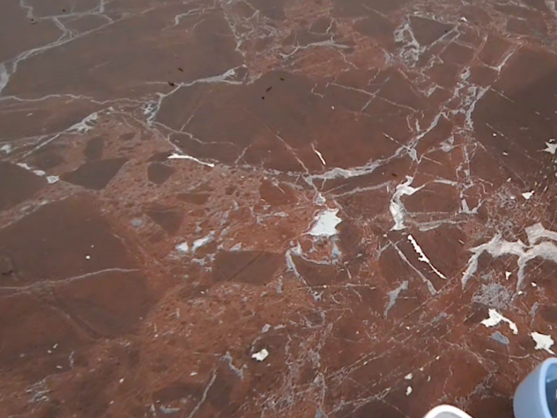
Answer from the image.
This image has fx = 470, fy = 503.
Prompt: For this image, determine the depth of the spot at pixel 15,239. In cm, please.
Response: 27.6 cm

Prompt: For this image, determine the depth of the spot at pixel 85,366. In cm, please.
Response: 21.9 cm

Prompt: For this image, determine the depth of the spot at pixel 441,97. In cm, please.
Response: 32.8 cm

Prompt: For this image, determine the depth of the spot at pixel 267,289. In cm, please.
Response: 23.4 cm

